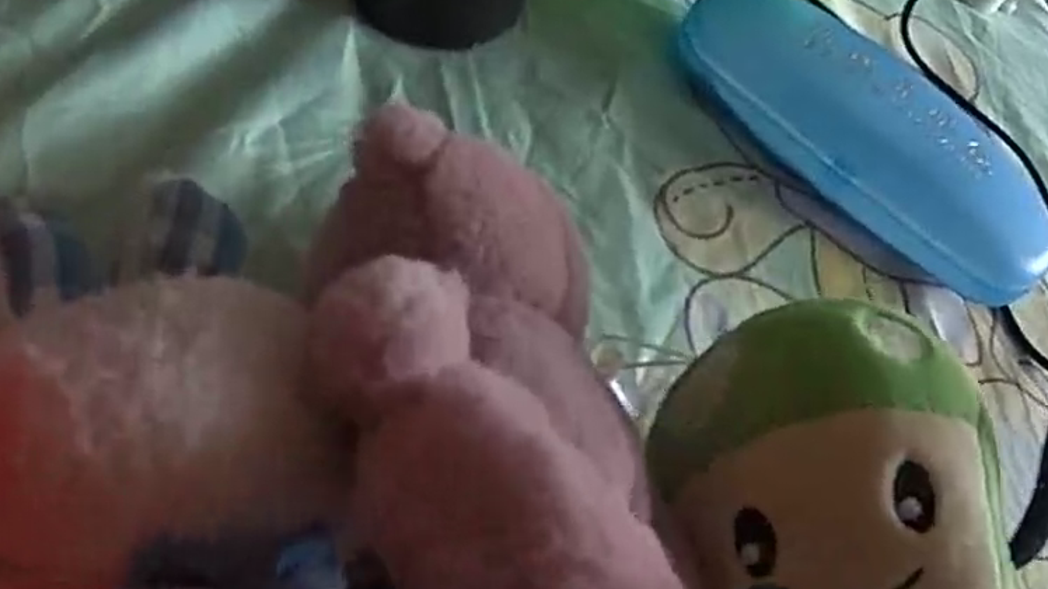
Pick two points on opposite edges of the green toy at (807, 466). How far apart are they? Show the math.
True span ≈ 8.4 cm
Edge pixels: (668, 395), (1014, 572)
Span in the image = √((1014 − 668)² + (572 − 395)²) = 389 px
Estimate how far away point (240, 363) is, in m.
0.164
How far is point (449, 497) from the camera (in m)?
0.150
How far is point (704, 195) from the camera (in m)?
0.331
